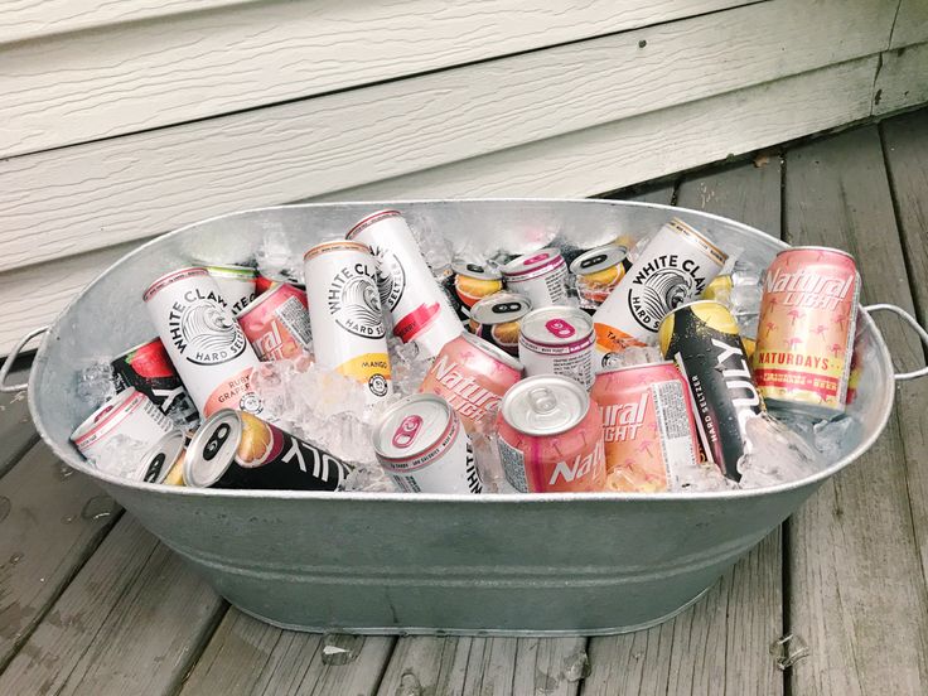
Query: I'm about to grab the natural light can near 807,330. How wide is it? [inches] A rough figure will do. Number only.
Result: 3
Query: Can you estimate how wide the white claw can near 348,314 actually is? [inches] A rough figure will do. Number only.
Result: 2
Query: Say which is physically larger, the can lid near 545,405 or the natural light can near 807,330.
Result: natural light can
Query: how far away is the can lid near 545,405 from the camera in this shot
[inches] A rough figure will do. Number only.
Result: 27
